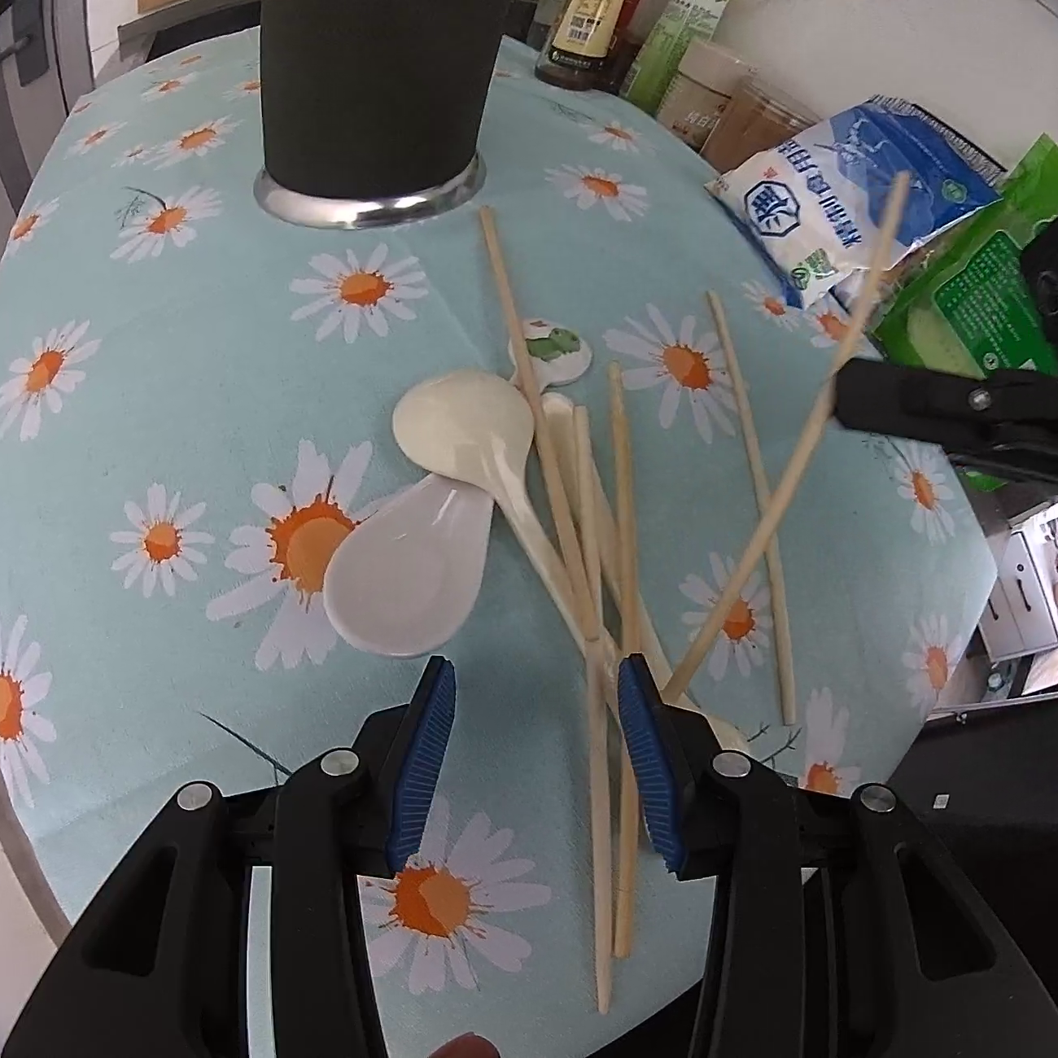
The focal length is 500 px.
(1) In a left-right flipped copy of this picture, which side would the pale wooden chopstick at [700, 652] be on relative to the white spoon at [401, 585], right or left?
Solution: left
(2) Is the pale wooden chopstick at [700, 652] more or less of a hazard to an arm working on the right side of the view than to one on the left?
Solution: more
